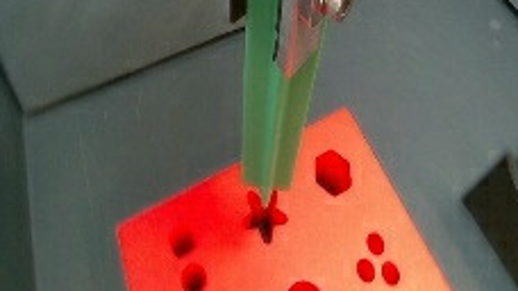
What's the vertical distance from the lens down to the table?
13 in.
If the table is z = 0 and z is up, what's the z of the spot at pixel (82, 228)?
0 in.
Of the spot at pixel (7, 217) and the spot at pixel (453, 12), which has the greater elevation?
The spot at pixel (7, 217).
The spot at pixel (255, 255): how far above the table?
2 in.
